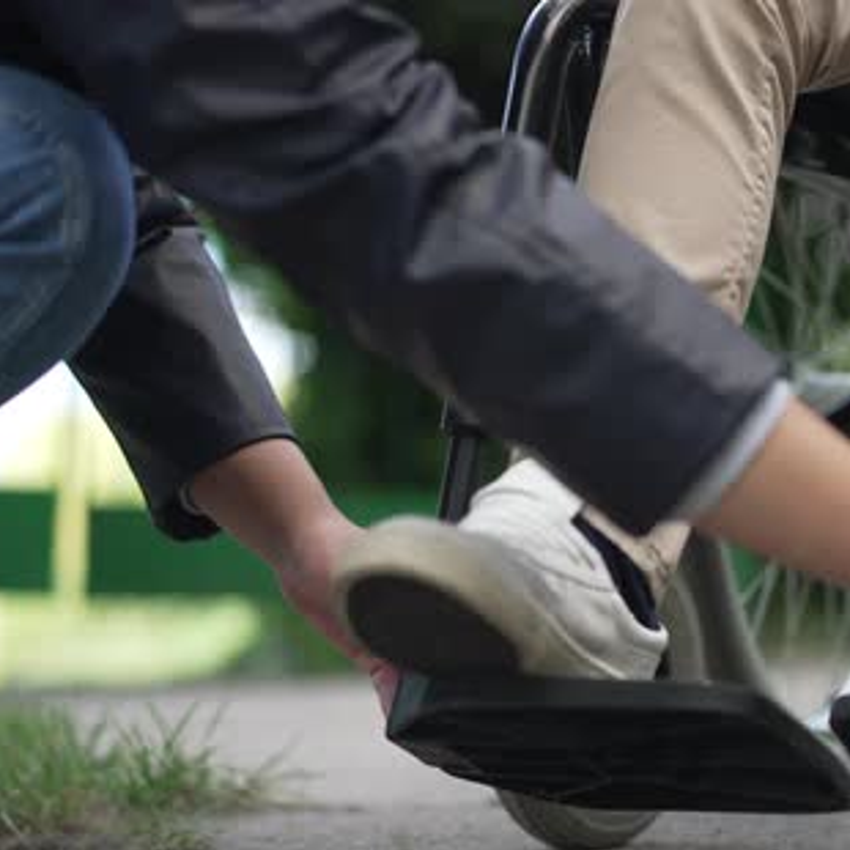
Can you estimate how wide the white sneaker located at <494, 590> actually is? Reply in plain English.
The span of the white sneaker located at <494, 590> from edge to edge is 9.7 centimeters.

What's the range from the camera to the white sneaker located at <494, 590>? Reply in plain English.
The white sneaker located at <494, 590> is at a depth of 134.4 centimeters.

